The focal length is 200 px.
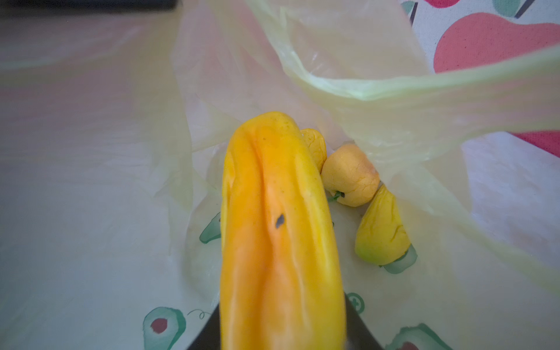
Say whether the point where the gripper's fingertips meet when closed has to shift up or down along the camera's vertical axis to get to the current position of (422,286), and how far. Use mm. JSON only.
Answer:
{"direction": "down", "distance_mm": 59}

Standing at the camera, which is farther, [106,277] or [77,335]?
[106,277]

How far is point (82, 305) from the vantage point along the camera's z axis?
18.9cm

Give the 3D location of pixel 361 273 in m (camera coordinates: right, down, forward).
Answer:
(0.081, 0.103, 0.200)

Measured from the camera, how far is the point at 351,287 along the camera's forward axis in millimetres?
193

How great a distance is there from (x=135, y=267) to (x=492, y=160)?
48.7 cm

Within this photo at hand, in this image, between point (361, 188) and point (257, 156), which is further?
point (361, 188)

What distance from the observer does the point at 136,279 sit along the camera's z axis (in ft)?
0.666

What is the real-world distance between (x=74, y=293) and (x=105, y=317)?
47mm

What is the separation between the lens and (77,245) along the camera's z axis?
227mm

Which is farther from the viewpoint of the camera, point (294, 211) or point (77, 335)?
point (77, 335)

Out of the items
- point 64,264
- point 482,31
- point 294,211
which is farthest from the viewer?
point 482,31

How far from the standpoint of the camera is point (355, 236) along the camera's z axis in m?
0.223

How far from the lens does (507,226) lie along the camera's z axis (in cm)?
22.0

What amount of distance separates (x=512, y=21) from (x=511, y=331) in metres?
0.418

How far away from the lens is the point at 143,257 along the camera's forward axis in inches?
8.51

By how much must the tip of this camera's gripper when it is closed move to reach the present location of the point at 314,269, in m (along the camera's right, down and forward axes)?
(0.010, -0.023, -0.040)

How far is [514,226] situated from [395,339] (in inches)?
7.41

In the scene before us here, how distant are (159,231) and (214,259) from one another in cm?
8.1

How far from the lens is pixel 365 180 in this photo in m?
0.199

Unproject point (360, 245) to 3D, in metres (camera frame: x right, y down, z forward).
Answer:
(0.075, 0.071, 0.188)

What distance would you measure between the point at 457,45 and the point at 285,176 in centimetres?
51.3

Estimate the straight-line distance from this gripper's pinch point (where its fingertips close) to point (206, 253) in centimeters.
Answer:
15.3

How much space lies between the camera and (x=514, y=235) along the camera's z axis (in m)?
0.214

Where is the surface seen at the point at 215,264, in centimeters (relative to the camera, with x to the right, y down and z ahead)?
(-7.2, 9.8, 20.9)

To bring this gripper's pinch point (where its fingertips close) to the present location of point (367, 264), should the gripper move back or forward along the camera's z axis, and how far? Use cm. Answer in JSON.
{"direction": "forward", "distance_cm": 11.1}

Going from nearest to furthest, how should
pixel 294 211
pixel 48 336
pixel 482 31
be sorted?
pixel 294 211, pixel 48 336, pixel 482 31
